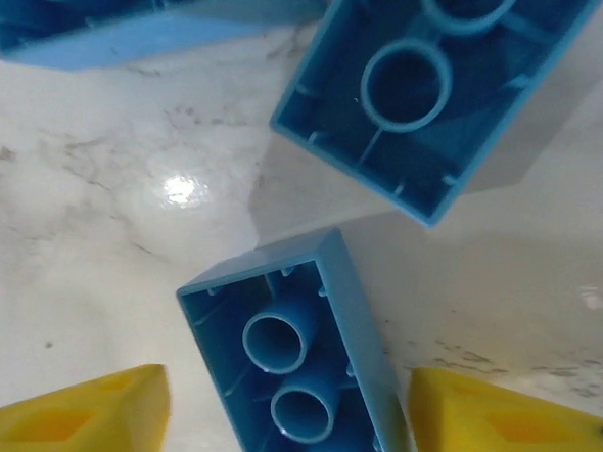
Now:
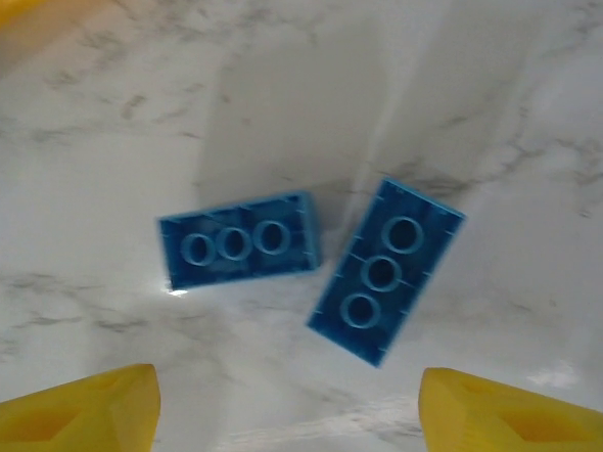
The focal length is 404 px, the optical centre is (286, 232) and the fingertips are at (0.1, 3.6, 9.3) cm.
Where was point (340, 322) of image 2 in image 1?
[361, 118]
